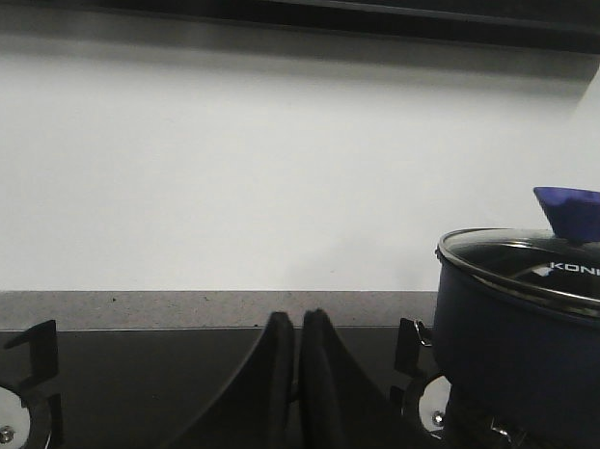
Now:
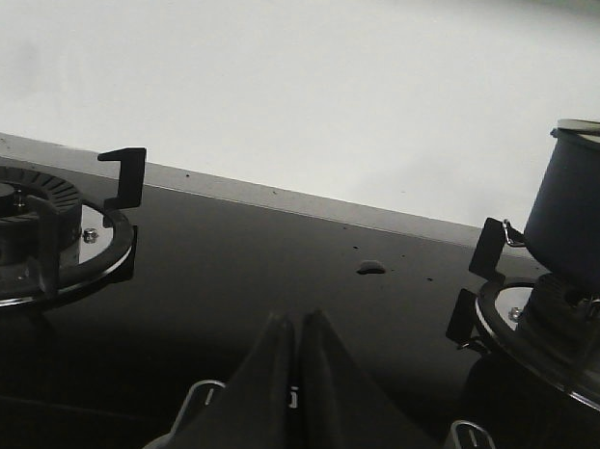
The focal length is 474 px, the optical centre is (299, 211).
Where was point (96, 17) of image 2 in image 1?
out of view
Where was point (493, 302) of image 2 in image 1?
[417, 408]
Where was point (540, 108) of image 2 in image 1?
[441, 176]
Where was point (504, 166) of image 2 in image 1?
[419, 232]
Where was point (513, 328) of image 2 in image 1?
[437, 436]
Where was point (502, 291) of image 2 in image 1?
[426, 387]
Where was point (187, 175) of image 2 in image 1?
[113, 299]
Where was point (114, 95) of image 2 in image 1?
[23, 236]
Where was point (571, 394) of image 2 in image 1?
out of view
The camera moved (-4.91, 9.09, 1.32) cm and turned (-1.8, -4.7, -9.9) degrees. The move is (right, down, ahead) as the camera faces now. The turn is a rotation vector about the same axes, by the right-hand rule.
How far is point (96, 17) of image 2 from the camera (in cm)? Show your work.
Same point in image 1: out of view, so can't triangulate
Depth by eye ≈ 50.7 cm
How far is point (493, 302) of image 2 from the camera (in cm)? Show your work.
Same point in image 1: (417, 408)
Lens distortion: small
Corrected for the turn = (417, 408) rotated by (1.8, 4.7, 9.9) degrees = (422, 415)
Disparity in y = 415 - 302 = 113 px
Pixels from centre = 415 - 211 = 204 px
Depth = (focal length · move down - pixels from centre · move ahead) / disparity = (474 · 9.09 - 204 · 1.32) / 113 = (4308.66 - 269.28) / 113 = 4039.38 / 113 = 35.7 cm
